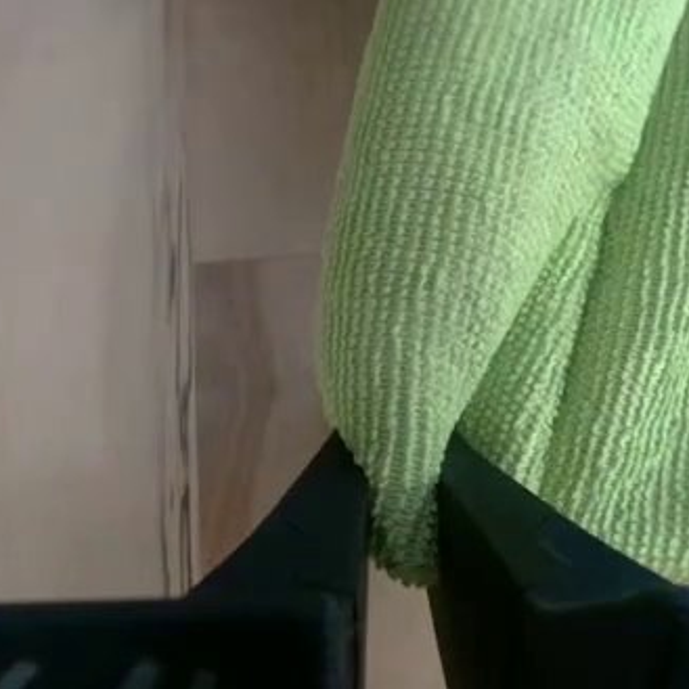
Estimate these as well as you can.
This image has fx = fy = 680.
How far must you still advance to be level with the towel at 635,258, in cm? 2.2
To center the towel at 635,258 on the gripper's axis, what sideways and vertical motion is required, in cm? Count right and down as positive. [+4.5, -2.8]
